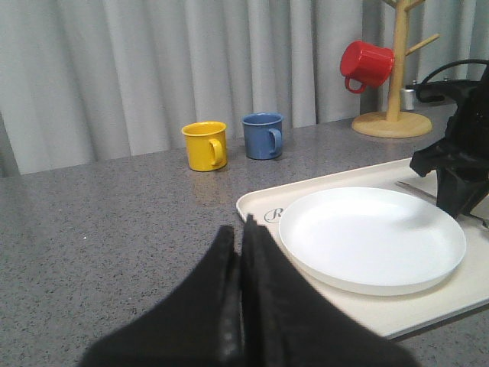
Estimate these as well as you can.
Given a maximum jaw aperture of 4.3 cm, is the red mug narrow enough to be grasped between the jaws? Return a boolean. False
In comparison to the red mug, how is the plate at 372,234 placed relative to the camera: closer or farther? closer
Assuming the camera doesn't move, which way should the plate at 372,234 be pushed sideways so it sits in the horizontal centre of the image? left
Which vertical direction in the frame gets the red mug over to the plate at 372,234? down
